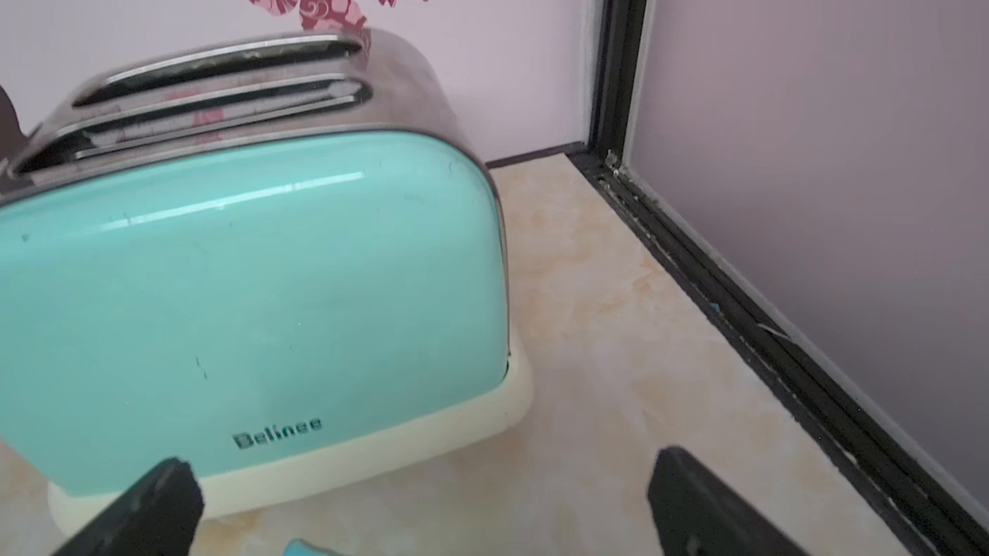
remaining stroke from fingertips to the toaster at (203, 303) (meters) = 0.096
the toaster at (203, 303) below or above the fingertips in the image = above
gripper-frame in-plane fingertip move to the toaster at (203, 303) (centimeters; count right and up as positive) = -9.2, -3.0
